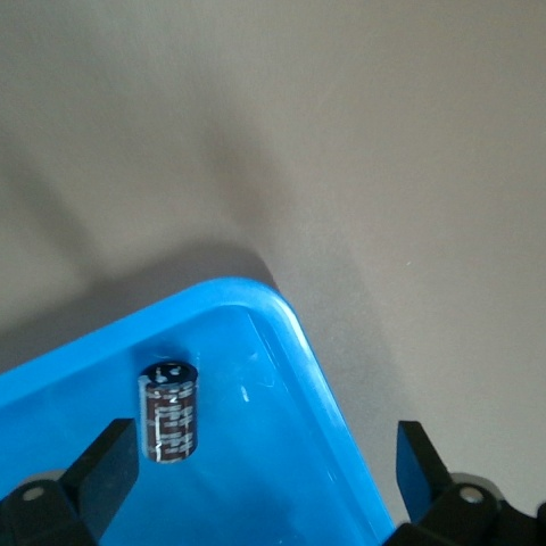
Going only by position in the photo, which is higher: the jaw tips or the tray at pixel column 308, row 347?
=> The tray at pixel column 308, row 347.
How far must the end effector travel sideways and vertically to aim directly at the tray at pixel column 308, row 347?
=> 17 millimeters to the right; 21 millimeters up.
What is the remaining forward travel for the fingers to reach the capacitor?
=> 60 millimeters.
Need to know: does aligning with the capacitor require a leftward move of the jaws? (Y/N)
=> Y.
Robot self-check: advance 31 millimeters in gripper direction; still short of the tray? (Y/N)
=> Y.
